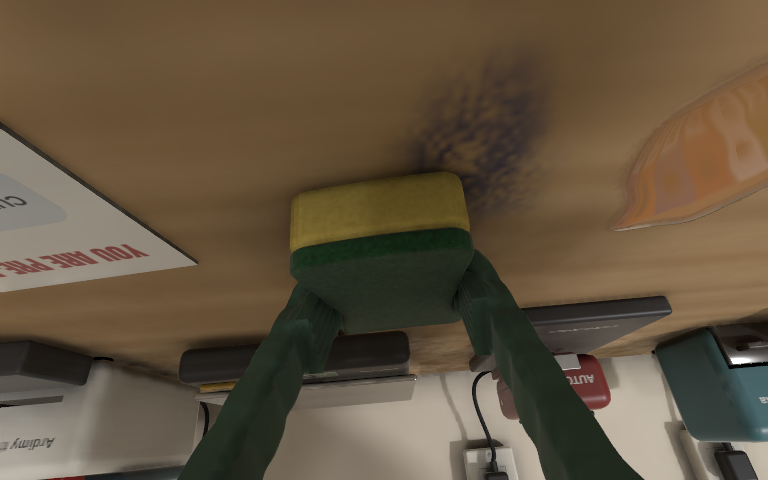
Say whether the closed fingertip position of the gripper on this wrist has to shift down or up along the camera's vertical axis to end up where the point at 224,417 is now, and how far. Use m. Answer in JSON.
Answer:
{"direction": "down", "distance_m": 0.024}

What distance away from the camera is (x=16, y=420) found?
296 millimetres

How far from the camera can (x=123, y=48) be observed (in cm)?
8.7

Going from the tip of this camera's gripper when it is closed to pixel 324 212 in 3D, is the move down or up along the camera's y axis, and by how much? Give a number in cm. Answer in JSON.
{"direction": "up", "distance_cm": 3.4}

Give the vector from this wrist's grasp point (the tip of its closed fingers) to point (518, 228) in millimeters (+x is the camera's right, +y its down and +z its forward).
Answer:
(60, -30, 6)

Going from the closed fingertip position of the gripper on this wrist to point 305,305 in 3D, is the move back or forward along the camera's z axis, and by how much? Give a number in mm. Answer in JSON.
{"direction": "back", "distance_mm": 26}

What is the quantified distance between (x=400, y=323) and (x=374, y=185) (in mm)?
88

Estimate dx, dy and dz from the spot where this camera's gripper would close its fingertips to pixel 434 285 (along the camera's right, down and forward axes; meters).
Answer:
(0.015, -0.006, -0.027)

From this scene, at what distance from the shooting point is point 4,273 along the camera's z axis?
17.6 centimetres

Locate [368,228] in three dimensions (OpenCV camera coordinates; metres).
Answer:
(-0.005, -0.004, 0.127)

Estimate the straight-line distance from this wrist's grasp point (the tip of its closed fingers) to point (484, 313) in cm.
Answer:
5.1

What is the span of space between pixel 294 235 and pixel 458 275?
6.2cm

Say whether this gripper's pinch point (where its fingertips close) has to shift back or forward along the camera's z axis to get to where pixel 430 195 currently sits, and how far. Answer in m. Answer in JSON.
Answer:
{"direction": "back", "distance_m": 0.045}

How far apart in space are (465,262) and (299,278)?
0.192 feet

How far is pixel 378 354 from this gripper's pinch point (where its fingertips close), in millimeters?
141

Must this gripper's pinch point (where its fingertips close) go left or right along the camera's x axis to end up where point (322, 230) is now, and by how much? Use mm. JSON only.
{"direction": "left", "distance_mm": 26}

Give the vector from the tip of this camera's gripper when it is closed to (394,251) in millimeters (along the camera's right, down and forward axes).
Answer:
(-2, -20, -53)

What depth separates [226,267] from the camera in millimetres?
193

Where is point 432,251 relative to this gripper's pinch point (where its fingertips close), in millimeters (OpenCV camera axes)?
(11, -20, -53)

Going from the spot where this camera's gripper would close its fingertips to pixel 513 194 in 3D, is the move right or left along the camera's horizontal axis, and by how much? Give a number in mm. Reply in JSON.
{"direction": "right", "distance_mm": 48}
